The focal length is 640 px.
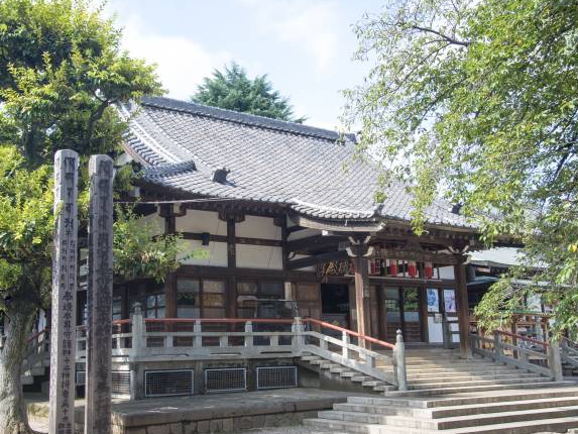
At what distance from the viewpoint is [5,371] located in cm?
1177

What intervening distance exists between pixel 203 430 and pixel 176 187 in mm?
5704

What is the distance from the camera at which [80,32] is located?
41.8ft

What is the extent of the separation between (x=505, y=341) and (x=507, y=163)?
57.9 ft

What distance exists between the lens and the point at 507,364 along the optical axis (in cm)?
1932

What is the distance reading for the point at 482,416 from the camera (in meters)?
12.9

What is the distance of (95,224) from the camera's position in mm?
10348

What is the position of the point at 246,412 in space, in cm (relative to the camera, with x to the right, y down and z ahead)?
(-86, 398, 1308)

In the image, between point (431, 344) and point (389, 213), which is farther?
point (431, 344)

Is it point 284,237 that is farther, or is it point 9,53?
point 284,237

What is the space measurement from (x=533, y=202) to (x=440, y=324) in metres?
14.0

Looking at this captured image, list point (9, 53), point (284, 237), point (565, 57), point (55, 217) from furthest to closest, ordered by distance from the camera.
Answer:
point (284, 237)
point (9, 53)
point (55, 217)
point (565, 57)

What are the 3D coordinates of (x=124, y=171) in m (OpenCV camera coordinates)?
(-3.44, -0.96, 13.37)

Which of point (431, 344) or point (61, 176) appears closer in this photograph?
point (61, 176)

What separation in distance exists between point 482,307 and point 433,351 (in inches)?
418

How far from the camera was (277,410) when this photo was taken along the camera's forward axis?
13565 mm

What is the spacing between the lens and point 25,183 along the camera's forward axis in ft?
37.6

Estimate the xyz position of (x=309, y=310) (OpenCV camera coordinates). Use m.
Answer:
(0.59, 2.75, 18.94)

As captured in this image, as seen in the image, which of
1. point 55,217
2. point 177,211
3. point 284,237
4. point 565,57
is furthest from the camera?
point 284,237

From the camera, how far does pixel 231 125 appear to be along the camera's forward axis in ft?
80.3

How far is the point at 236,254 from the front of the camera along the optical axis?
1779cm

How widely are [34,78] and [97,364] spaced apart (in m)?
5.50

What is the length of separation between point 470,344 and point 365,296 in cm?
486
